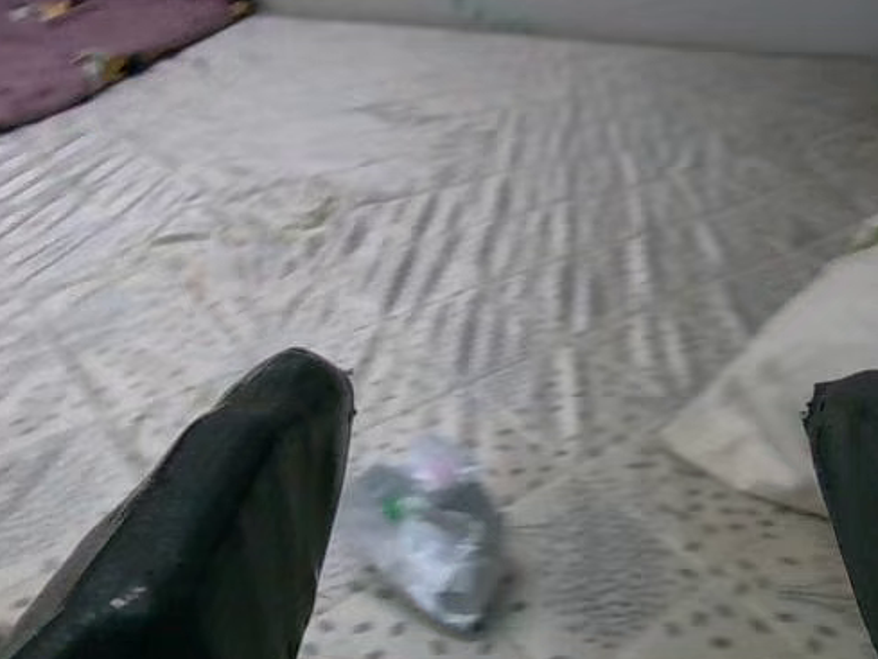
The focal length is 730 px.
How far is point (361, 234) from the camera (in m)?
0.669
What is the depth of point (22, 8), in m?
1.184
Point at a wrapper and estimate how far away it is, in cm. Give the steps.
Pixel: (426, 530)
Opposite edges: (372, 465), (498, 591)
Apparent size = √((498 − 372)² + (591 − 465)²) = 178 px
Actual size ≈ 8.2 cm
Distance from the camera = focal length × actual size / apparent size = 730 × 8.2 / 178 = 33.6 cm
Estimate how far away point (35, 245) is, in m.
0.621
